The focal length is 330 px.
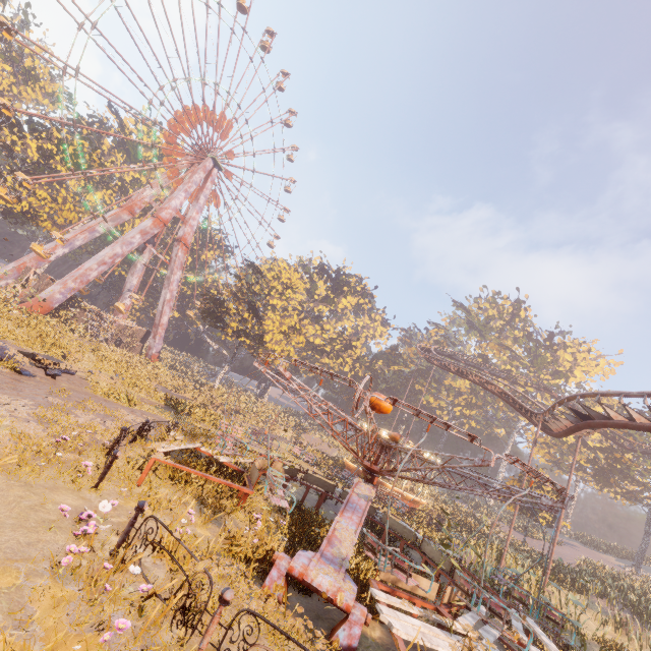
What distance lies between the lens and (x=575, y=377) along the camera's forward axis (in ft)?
188

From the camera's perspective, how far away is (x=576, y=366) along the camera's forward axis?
5488cm

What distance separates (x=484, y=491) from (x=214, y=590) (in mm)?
6492

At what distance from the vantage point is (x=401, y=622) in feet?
17.8

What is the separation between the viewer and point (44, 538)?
437 cm

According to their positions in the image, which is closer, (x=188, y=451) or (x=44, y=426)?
(x=44, y=426)

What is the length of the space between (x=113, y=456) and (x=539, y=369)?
63210 mm

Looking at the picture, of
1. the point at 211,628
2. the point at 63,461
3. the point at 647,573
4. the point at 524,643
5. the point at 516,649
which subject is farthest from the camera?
the point at 647,573

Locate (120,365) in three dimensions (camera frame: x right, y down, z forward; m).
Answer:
(-14.50, 2.84, 23.03)

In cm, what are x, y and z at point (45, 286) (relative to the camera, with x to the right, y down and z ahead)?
(-2676, -374, 3108)

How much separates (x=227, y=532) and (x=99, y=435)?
452 cm

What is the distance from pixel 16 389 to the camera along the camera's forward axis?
10242 millimetres

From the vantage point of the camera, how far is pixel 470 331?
67125 millimetres

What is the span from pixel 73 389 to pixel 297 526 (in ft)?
37.3

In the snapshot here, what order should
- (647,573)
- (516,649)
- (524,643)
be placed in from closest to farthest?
(524,643) < (516,649) < (647,573)

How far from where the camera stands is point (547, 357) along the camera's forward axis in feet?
180

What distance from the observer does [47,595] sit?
361 centimetres

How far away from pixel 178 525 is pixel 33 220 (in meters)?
45.8

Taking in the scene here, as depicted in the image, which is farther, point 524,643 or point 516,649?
point 516,649

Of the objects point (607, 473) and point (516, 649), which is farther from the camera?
point (607, 473)

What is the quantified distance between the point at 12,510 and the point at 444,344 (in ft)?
246

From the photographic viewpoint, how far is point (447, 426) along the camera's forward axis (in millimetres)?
6285

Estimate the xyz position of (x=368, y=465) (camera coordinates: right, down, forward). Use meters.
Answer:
(1.34, 4.35, 10.12)
